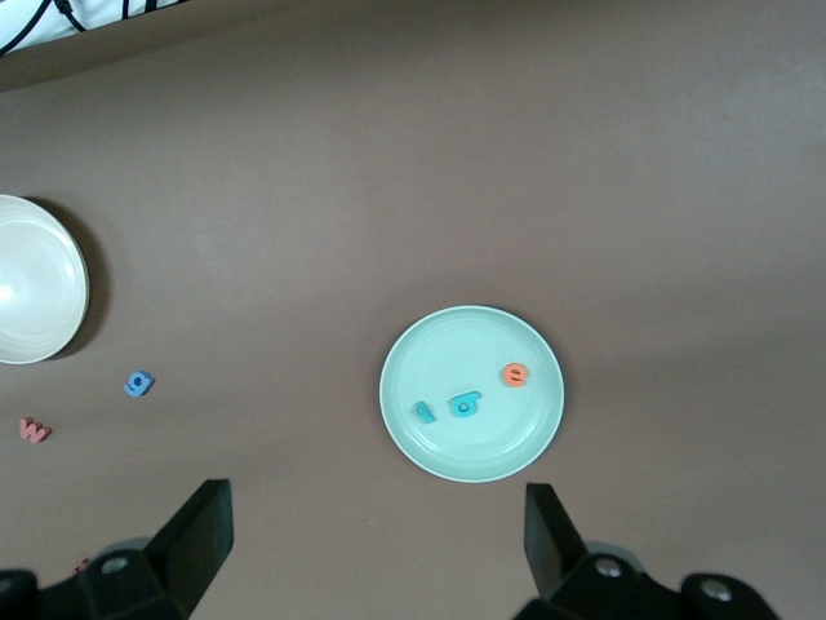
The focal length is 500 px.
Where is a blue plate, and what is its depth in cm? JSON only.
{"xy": [471, 423], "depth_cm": 56.4}
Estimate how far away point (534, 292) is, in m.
0.540
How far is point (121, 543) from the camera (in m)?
0.641
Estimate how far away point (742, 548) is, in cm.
55.1
